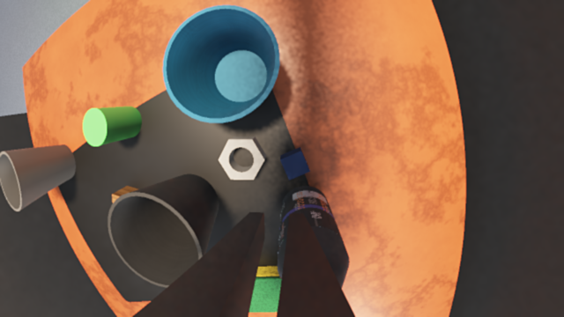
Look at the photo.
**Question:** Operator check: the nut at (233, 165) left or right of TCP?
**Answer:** Left.

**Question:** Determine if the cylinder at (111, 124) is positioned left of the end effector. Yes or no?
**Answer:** Yes.

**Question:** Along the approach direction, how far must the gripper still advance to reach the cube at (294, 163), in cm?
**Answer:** About 10.9 centimetres.

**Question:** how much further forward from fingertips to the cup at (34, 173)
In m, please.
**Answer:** About 0.037 metres.

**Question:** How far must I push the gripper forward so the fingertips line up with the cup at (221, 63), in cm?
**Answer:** About 12.6 centimetres.

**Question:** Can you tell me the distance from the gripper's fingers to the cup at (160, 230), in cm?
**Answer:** About 17.1 centimetres.

